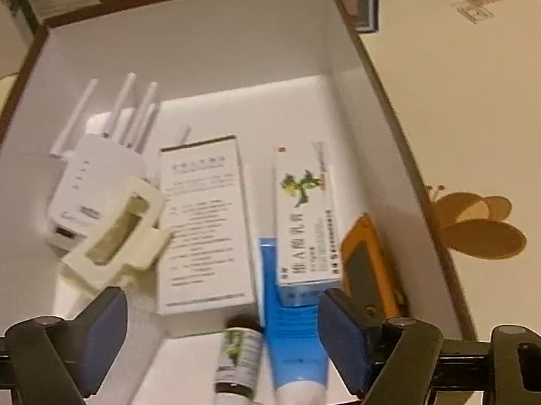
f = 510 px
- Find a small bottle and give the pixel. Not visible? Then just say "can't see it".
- (237,359)
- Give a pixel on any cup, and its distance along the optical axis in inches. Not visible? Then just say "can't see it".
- can't see it
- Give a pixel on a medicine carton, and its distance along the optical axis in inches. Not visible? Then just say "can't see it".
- (305,215), 13 inches
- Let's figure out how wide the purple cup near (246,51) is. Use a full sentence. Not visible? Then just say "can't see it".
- can't see it
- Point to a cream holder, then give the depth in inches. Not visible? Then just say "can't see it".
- (119,232), 13 inches
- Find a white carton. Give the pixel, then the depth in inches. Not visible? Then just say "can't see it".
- (203,227), 13 inches
